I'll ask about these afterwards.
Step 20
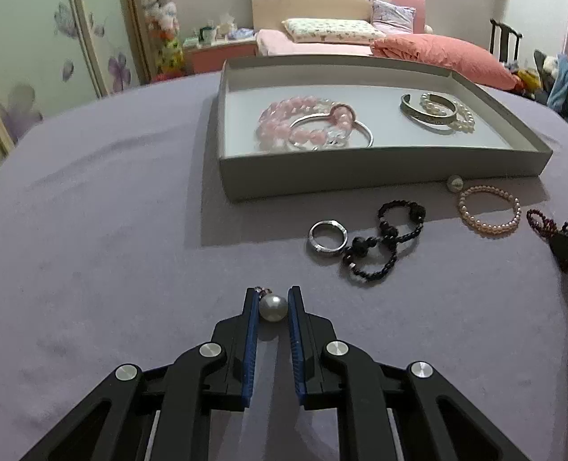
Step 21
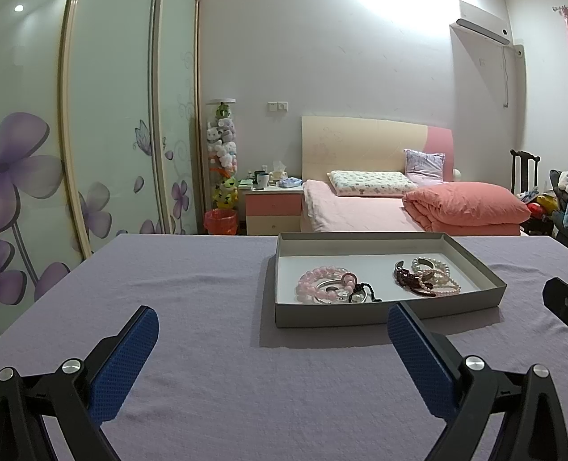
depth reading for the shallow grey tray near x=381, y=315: 29 cm
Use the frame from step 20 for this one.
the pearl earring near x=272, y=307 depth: 12 cm
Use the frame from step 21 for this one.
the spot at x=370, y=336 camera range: 28 cm
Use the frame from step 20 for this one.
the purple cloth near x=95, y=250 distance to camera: 15 cm
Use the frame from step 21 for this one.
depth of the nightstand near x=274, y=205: 209 cm
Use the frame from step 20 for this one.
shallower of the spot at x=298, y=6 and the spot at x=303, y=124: The spot at x=303, y=124
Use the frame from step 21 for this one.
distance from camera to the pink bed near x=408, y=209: 161 cm
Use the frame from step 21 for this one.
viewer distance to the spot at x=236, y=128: 220 cm
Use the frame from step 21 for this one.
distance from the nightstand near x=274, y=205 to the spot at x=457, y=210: 132 cm
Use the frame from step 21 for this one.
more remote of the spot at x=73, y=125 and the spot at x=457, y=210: The spot at x=457, y=210
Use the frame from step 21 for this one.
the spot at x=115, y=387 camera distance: 6 cm
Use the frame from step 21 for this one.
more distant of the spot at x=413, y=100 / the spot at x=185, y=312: The spot at x=413, y=100
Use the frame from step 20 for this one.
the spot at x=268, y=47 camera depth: 138 cm
